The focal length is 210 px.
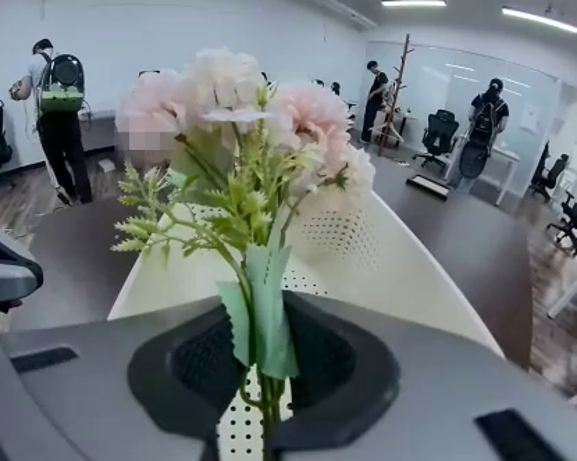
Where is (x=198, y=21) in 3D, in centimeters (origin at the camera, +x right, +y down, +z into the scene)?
(-133.8, -309.4, 202.2)

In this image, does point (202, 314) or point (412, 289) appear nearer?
point (202, 314)

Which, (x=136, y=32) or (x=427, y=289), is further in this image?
(x=136, y=32)

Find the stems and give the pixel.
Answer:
(271, 399)

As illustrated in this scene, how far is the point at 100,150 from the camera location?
2.207 metres

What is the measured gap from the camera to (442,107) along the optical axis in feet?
10.628

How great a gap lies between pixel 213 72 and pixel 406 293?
0.249m

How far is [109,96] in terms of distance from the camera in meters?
1.958

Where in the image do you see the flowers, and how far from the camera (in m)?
(244, 139), 0.091 m

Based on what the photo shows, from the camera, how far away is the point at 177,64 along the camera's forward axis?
227.0 cm

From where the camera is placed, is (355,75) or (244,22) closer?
(244,22)

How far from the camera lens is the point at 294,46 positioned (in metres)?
3.083

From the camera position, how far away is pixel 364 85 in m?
4.353

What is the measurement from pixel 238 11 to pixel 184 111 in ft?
13.476

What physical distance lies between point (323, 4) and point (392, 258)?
511.3cm

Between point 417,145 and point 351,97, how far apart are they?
209.9cm

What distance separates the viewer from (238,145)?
91mm

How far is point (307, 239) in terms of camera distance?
1.084 feet

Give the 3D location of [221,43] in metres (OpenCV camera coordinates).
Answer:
(-1.041, -2.942, 2.425)
